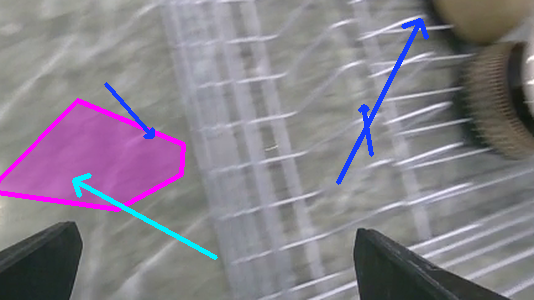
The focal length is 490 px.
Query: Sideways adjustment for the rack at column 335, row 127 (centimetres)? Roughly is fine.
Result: 9 centimetres to the right
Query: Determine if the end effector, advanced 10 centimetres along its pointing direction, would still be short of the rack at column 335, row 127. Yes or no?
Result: yes
